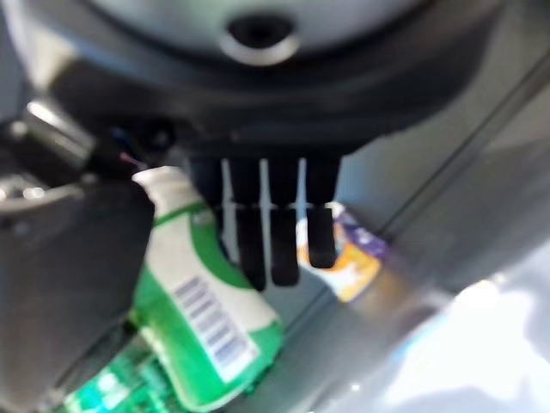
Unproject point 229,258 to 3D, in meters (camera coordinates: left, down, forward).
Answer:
(0.019, 0.018, 0.111)

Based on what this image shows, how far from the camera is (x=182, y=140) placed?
6.9cm

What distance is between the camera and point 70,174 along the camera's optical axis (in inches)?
2.52

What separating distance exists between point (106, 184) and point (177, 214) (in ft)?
0.118

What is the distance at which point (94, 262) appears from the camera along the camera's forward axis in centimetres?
7.4

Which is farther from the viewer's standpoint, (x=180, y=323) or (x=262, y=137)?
(x=180, y=323)

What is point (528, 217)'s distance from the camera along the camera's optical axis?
0.130m

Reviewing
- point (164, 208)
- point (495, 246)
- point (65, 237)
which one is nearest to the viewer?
point (65, 237)

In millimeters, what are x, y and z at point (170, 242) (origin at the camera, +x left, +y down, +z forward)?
(39, 10, 97)

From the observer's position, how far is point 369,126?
64mm

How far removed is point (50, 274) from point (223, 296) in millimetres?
54

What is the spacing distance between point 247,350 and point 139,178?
0.247 feet

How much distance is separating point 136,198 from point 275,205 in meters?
0.072

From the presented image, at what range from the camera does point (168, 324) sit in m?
0.098

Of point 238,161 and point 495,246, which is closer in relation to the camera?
point 238,161

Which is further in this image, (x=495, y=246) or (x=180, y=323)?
(x=495, y=246)

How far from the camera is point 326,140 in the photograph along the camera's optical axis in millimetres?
70

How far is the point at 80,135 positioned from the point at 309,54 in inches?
2.26

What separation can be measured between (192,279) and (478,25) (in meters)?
0.103

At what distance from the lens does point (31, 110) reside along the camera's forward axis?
6.8 cm

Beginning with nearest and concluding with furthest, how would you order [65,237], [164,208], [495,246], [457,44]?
[457,44] → [65,237] → [164,208] → [495,246]

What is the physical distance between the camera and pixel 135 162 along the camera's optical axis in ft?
0.241

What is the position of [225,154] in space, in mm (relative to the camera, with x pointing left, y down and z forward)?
(17, -21, 89)
